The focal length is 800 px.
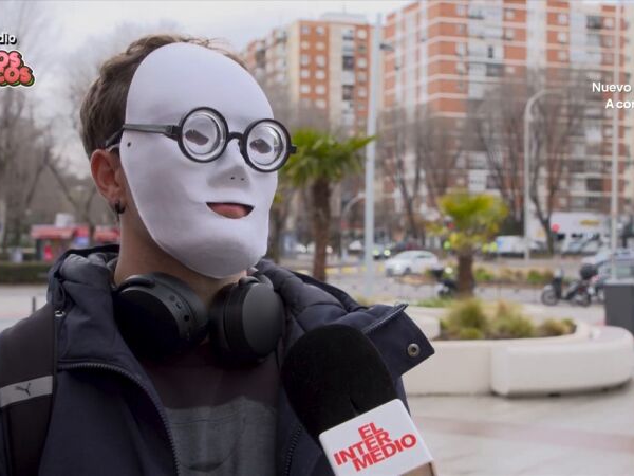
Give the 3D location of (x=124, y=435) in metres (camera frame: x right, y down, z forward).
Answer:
(-0.33, 0.33, 1.36)

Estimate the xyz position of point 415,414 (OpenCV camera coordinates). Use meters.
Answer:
(1.02, 1.82, 8.33)

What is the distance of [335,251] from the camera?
63.6 meters

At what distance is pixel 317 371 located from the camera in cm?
134

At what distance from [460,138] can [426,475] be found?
178 ft

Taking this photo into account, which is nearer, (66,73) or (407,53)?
(66,73)

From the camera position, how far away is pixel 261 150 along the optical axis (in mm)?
1629

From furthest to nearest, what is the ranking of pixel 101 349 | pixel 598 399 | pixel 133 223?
pixel 598 399, pixel 133 223, pixel 101 349

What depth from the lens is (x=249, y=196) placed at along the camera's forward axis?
1.59 meters

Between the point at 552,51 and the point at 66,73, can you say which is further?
the point at 552,51

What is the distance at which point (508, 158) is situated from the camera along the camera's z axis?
51618 mm

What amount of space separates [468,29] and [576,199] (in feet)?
60.9

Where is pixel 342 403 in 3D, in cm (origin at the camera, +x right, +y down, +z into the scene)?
(4, 26, 128)

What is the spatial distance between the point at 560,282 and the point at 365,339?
2229cm

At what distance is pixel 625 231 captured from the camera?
2211 inches

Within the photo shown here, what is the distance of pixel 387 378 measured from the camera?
4.30ft

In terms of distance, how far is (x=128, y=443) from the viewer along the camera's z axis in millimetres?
1351

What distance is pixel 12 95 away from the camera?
28.8m

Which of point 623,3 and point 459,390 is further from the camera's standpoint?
point 623,3

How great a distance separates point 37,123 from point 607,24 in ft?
159

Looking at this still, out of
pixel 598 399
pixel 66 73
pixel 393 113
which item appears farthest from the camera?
pixel 393 113

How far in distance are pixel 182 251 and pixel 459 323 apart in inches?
376

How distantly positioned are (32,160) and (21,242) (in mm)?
17807
